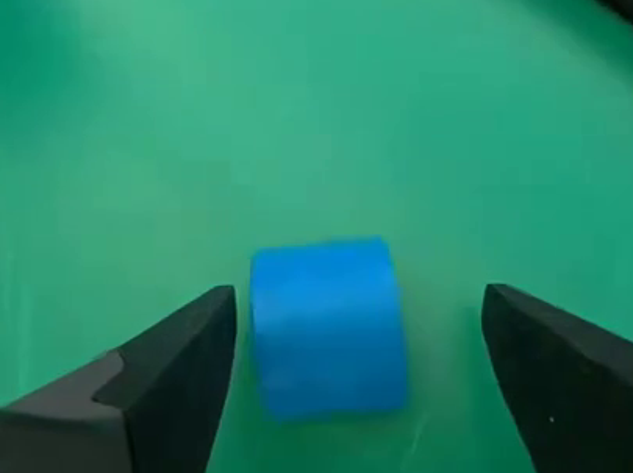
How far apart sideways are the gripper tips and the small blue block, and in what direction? 7 millimeters left
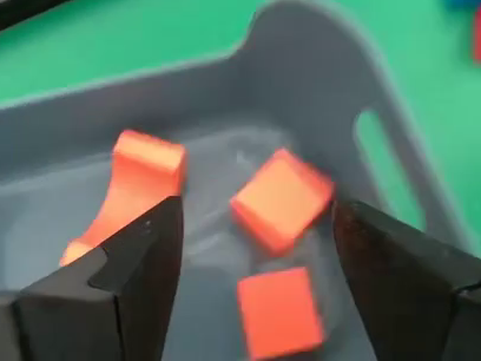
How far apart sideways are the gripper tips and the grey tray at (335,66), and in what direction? 32 millimeters right
